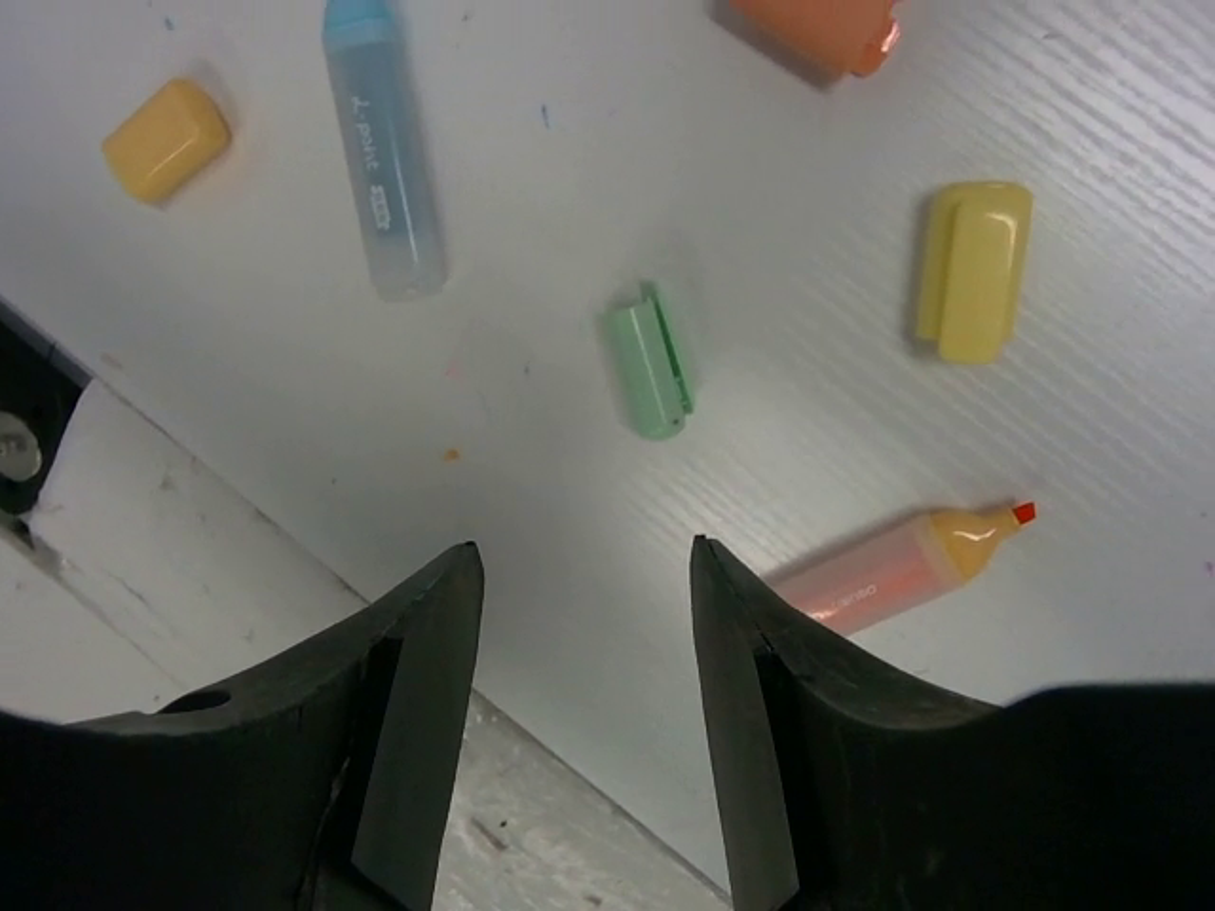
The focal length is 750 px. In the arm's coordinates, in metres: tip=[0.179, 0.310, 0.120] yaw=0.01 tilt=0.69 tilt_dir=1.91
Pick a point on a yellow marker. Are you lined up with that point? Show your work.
Yellow marker: at (980, 219)
Spot straight below the gripper: (672, 456)
Offset right in the picture ≈ 0.081 m
Offset up in the picture ≈ 0.068 m
Picture right, in the arm's axes = (cos(yaw), sin(yaw)) = (cos(0.01), sin(0.01)) = (1.000, 0.010)
Picture up, in the arm's axes = (-sin(yaw), cos(yaw)) = (-0.010, 1.000)
Move = offset right × picture right + offset up × picture up = 0.081 × (1.000, 0.010) + 0.068 × (-0.010, 1.000) = (0.080, 0.069) m
New position = tip + move = (0.179, 0.310) + (0.080, 0.069) = (0.259, 0.379) m
Distance to move = √(0.080² + 0.069²) = 0.106 m
Lined up (within 0.02 m)? 0.106 ≥ 0.02, so no
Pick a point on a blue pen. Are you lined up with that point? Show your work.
Blue pen: at (365, 48)
Spot straight below the gripper: (672, 456)
Offset right in the picture ≈ -0.089 m
Offset up in the picture ≈ 0.123 m
Picture right, in the arm's axes = (cos(yaw), sin(yaw)) = (cos(0.01), sin(0.01)) = (1.000, 0.010)
Picture up, in the arm's axes = (-sin(yaw), cos(yaw)) = (-0.010, 1.000)
Move = offset right × picture right + offset up × picture up = -0.089 × (1.000, 0.010) + 0.123 × (-0.010, 1.000) = (-0.090, 0.122) m
New position = tip + move = (0.179, 0.310) + (-0.090, 0.122) = (0.089, 0.432) m
Distance to move = √((-0.090)² + 0.122²) = 0.152 m
Lined up (within 0.02 m)? 0.152 ≥ 0.02, so no
